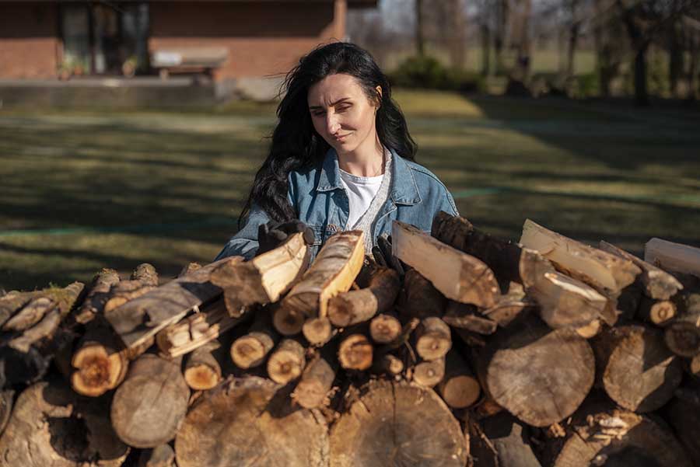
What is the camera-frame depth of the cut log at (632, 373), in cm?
283.4
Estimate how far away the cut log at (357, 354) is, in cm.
279.7
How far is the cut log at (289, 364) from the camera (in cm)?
275.4
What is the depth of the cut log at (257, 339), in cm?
275.4
